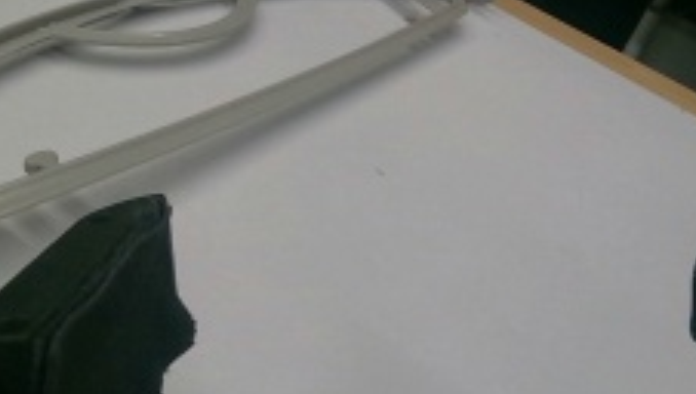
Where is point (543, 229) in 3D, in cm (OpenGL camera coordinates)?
(8.1, -1.3, -27.5)

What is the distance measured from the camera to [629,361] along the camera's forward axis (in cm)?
23.0

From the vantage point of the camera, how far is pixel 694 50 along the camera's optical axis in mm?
1558

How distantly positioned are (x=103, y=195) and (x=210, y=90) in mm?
81

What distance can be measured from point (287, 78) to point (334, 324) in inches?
5.28

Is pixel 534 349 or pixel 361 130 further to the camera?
pixel 361 130

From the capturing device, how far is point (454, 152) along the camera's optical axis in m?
0.301

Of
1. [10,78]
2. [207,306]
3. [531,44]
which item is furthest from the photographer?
[531,44]

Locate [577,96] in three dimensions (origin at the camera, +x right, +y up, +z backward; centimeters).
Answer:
(13.3, 5.8, -38.3)

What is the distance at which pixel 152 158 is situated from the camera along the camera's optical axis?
23.7 centimetres

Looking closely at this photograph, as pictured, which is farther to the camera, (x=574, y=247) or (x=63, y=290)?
(x=574, y=247)

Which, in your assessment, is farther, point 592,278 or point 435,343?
point 592,278

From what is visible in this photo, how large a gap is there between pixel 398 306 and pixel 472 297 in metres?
0.030

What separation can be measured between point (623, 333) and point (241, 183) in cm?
15.0

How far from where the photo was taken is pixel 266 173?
0.255 meters

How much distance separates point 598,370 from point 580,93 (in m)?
0.208

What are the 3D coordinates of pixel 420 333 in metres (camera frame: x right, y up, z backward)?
(0.023, -0.044, -0.215)

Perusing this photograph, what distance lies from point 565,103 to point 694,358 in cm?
17.4

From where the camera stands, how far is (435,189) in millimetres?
277

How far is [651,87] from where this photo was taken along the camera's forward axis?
0.450 metres

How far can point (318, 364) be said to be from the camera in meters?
0.196

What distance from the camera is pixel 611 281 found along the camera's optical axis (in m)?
0.261

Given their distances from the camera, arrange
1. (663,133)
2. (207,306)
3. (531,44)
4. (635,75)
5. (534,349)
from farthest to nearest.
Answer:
1. (635,75)
2. (531,44)
3. (663,133)
4. (534,349)
5. (207,306)
